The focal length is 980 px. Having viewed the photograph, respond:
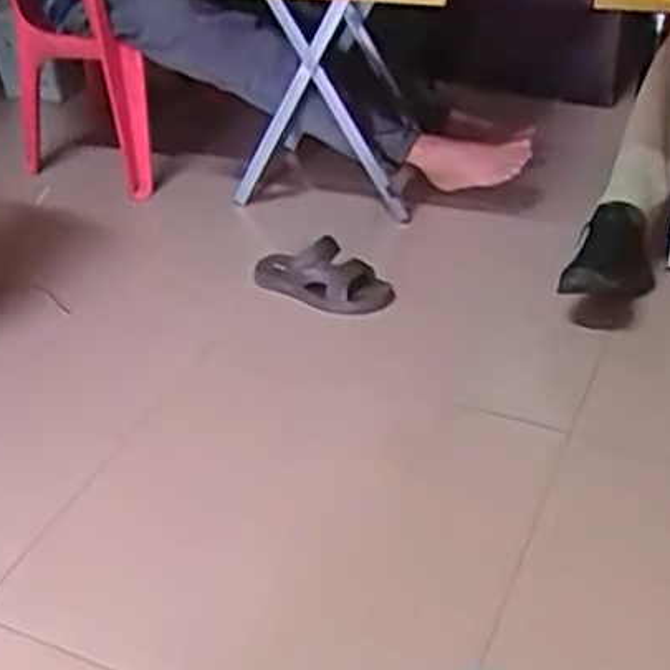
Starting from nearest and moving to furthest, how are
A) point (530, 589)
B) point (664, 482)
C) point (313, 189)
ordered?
1. point (664, 482)
2. point (530, 589)
3. point (313, 189)

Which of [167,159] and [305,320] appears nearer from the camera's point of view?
[305,320]

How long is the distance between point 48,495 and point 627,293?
121.0 centimetres

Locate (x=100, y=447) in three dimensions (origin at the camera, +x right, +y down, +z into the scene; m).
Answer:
(-0.495, 0.237, 2.050)

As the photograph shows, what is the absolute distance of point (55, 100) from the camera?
8.074 feet

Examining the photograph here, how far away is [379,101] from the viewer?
2.070 metres

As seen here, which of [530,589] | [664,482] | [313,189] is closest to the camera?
[664,482]

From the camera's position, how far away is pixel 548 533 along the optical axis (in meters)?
1.841

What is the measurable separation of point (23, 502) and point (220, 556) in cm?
42.6

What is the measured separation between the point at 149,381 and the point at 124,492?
238mm

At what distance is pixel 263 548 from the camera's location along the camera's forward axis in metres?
2.011

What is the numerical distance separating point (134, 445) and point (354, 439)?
0.470 m

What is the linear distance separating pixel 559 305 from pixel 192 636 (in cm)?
100.1

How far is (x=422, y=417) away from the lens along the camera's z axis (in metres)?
1.903

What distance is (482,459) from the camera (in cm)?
186.5

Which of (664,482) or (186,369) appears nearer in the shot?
(664,482)

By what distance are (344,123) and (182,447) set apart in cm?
73.6

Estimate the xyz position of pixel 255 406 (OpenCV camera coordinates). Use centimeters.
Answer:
(-16.2, 14.5, 199.8)

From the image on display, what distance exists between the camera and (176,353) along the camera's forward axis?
6.741 feet

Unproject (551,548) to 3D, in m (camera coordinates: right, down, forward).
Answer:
(0.401, 0.396, 1.838)

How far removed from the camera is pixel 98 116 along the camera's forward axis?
2429 millimetres

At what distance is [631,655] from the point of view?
173.5cm

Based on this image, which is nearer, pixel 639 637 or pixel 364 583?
pixel 639 637
